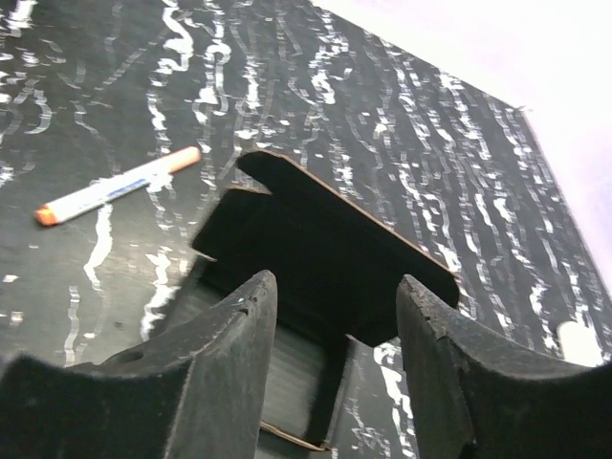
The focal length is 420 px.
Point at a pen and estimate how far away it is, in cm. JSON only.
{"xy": [85, 200], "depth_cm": 26.9}
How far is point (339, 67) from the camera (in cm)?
54.2
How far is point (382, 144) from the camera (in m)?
0.514
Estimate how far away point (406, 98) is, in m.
0.608
